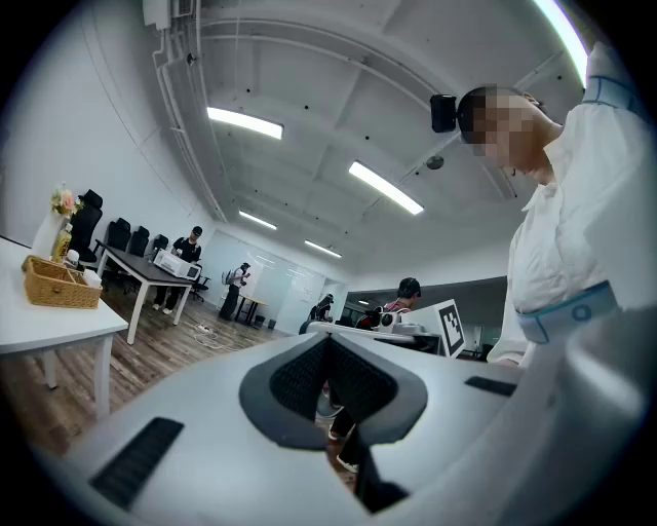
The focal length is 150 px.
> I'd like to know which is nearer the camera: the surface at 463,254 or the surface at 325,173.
the surface at 463,254
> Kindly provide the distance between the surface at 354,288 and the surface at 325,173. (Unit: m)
3.83 metres
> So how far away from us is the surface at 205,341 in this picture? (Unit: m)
1.83 metres
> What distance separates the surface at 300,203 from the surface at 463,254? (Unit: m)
4.17 metres
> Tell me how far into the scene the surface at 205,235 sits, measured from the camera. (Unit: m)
4.31 metres
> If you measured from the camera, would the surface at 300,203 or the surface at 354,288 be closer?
the surface at 300,203
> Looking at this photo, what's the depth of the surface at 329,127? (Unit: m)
2.02 metres
